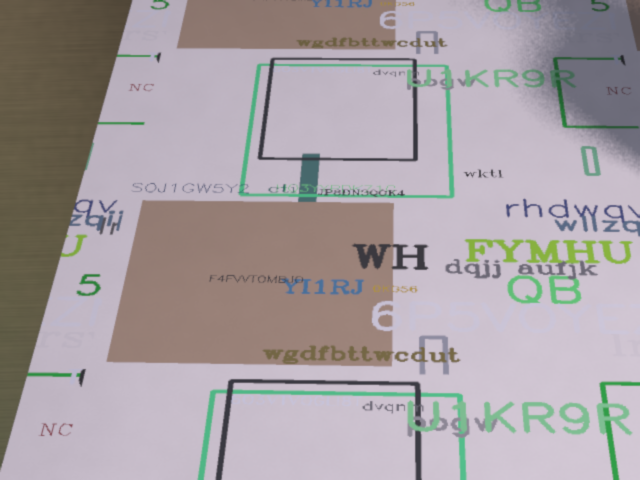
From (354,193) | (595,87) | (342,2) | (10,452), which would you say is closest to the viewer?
(10,452)

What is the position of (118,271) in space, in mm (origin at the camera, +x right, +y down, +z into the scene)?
(-65, 10, 488)

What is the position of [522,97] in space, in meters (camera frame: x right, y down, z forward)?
(0.075, -0.053, 0.562)

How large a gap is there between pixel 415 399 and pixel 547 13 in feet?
0.75

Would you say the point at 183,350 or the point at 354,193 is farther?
the point at 354,193

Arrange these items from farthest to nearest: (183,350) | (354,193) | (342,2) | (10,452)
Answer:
1. (342,2)
2. (354,193)
3. (183,350)
4. (10,452)

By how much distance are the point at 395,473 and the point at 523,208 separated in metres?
0.13

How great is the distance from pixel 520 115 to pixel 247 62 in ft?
0.36

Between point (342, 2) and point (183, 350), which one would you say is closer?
point (183, 350)

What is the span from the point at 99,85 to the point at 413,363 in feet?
0.63

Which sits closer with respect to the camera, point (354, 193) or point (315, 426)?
point (315, 426)

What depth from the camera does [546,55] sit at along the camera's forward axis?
58.5 centimetres

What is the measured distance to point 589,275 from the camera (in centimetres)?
48.2

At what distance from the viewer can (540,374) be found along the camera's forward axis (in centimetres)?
44.7

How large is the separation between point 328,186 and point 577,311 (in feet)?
0.33

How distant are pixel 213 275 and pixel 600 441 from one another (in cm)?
13.6

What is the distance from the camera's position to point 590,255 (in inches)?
19.27

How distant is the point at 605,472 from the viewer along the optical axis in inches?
16.37

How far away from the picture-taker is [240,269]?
487 mm

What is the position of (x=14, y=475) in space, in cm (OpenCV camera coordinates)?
(-8.5, 6.5, 42.0)

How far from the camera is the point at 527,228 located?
1.644 feet

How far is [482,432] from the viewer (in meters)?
0.43

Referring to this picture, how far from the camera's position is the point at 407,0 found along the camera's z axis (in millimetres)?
620
